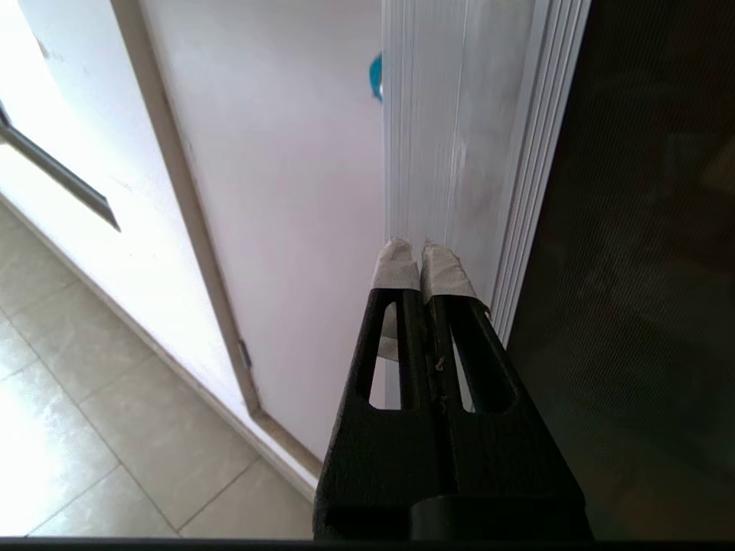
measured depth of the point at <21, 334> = 1.9 metres
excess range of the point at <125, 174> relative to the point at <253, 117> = 0.4 metres
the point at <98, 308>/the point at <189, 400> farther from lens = The point at <98, 308>
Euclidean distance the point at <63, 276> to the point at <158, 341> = 0.7 metres
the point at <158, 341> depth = 1.7 metres
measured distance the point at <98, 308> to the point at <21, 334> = 0.3 metres
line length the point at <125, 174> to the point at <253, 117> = 0.5 metres
